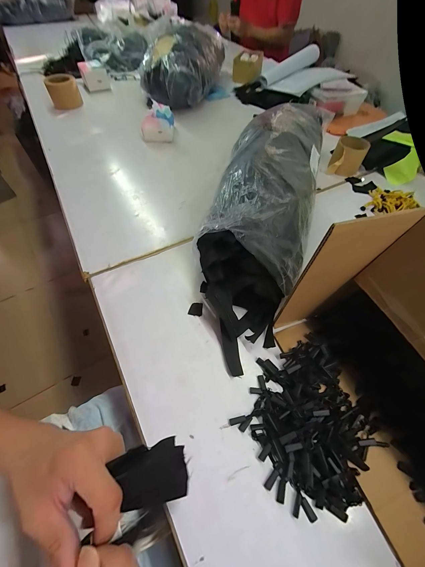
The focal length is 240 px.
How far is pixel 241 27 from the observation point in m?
1.503

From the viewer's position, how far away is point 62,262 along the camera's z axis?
5.422 feet

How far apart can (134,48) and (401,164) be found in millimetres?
1223

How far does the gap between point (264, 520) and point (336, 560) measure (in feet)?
0.275

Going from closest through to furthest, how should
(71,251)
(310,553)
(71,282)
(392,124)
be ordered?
(310,553)
(392,124)
(71,282)
(71,251)

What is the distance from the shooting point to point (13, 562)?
224 mm

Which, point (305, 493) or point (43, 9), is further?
point (43, 9)

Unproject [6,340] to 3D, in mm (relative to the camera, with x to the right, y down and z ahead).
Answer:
(-1107, 308, 1294)

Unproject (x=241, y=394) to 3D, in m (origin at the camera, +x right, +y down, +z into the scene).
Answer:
(0.045, 0.172, 0.374)

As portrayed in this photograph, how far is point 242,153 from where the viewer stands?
0.488 m

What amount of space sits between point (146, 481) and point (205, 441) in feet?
0.631

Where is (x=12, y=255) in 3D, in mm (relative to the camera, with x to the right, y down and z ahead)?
(-1351, -189, 1630)

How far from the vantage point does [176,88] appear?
0.819 metres

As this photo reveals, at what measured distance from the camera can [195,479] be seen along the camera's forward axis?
12.30 inches

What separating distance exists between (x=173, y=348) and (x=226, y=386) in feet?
0.345

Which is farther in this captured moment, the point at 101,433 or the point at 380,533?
the point at 380,533

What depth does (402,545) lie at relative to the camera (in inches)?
11.23

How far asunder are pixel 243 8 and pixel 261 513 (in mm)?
2193

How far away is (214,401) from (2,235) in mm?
2014

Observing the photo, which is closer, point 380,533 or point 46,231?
point 380,533

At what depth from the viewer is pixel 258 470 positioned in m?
0.322

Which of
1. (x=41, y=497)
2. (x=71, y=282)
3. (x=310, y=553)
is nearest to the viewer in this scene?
(x=41, y=497)

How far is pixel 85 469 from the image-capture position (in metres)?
0.171
